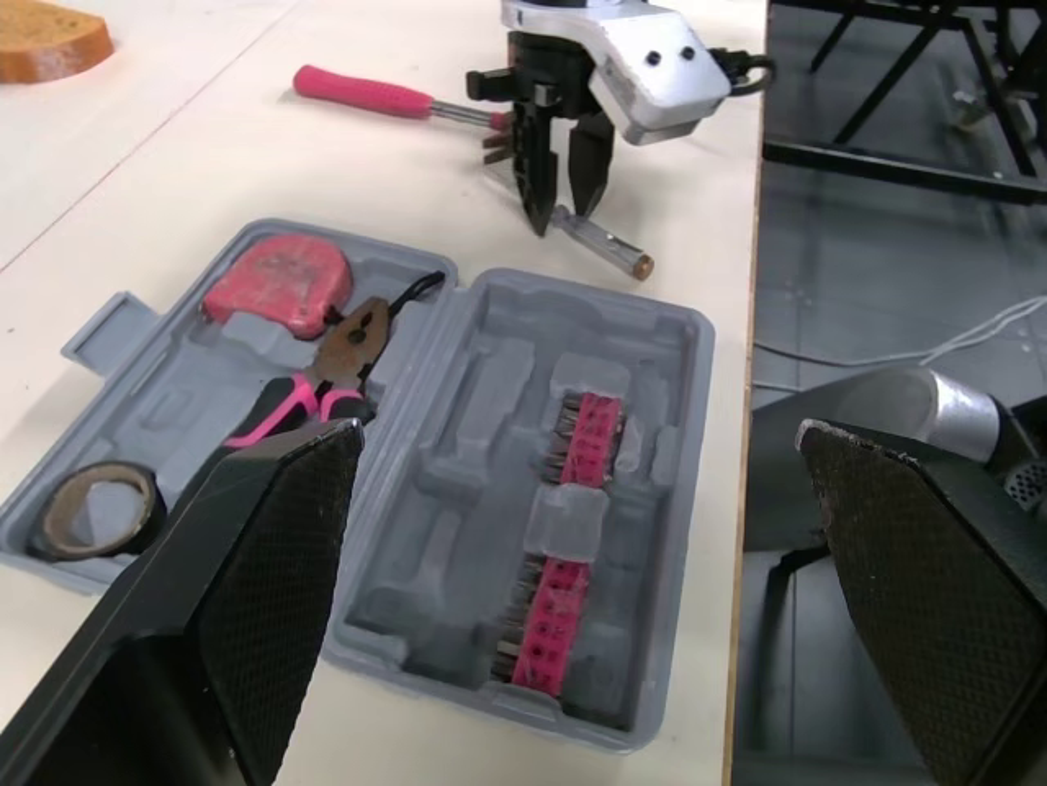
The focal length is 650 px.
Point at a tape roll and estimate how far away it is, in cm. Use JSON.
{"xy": [56, 539], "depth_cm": 23.7}
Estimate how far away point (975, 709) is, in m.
0.064
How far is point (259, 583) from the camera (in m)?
0.065
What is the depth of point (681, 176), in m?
0.421
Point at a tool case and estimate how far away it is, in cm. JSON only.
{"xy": [475, 375], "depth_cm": 29.1}
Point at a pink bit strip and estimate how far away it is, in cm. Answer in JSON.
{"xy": [558, 601], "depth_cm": 23.2}
